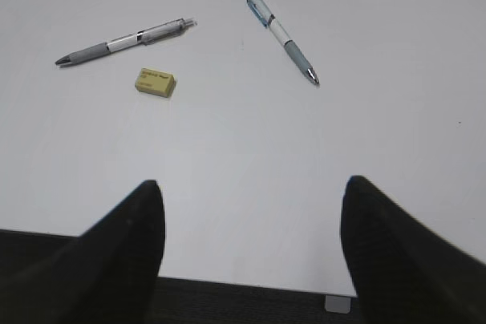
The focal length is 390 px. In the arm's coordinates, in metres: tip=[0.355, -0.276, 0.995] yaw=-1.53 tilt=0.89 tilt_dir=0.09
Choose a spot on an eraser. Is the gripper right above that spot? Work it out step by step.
Eraser: at (155, 83)
Where the gripper would land: (267, 279)
Offset right in the image ≈ -0.103 m
Offset up in the image ≈ 0.179 m
Image right, in the arm's axes = (cos(yaw), sin(yaw)) = (cos(-1.53), sin(-1.53)) = (0.041, -0.999)
Image up, in the arm's axes = (-sin(yaw), cos(yaw)) = (0.999, 0.041)
Move = offset right * image right + offset up * image up = -0.103 * (0.041, -0.999) + 0.179 * (0.999, 0.041) = (0.175, 0.110) m
Goal = tip + move = (0.355, -0.276) + (0.175, 0.110) = (0.530, -0.166) m
Distance to move = sqrt(0.175^2 + 0.110^2) = 0.207 m
Lined up (within 0.02 m)? 0.207 >= 0.02, so no
